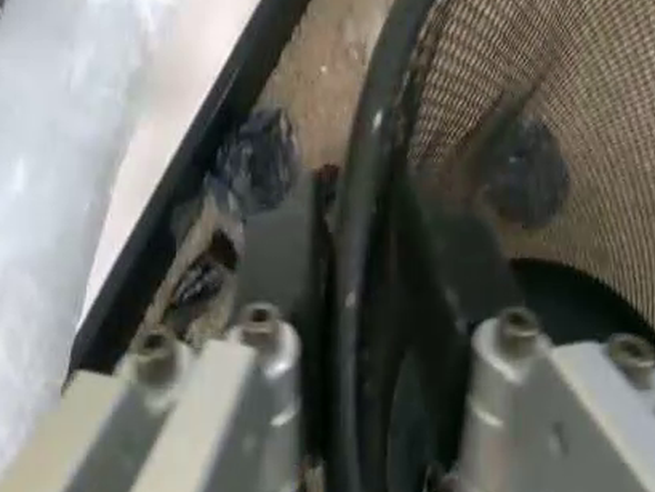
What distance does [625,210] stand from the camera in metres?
0.375

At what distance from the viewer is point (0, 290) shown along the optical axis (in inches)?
5.62

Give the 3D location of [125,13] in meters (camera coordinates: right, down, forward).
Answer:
(-0.069, -0.060, 0.172)

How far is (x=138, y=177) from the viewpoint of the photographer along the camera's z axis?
1.068 feet

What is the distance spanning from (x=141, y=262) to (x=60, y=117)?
0.643 feet

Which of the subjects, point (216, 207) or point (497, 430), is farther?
point (216, 207)

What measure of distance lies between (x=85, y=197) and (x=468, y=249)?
0.410 feet

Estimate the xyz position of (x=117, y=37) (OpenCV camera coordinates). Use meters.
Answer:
(-0.071, -0.053, 0.171)

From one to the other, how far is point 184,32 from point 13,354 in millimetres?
202

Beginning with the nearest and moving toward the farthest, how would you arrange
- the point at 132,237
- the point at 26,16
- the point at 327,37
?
the point at 26,16, the point at 132,237, the point at 327,37

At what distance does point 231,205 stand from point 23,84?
0.756 feet

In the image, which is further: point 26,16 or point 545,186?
point 545,186

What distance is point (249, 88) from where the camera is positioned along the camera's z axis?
1.272ft

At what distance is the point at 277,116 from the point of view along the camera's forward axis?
1.293 ft

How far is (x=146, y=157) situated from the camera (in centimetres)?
32.4

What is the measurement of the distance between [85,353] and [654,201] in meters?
0.396

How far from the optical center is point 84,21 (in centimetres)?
15.9

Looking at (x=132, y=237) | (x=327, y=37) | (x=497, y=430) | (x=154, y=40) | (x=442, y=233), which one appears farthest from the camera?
(x=327, y=37)

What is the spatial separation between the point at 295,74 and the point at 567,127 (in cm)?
20.7

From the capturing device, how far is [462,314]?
93mm

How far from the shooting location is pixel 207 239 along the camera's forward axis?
37.1 centimetres

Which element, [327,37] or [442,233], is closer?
[442,233]

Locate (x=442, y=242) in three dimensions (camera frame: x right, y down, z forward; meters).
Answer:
(0.024, -0.001, 0.108)
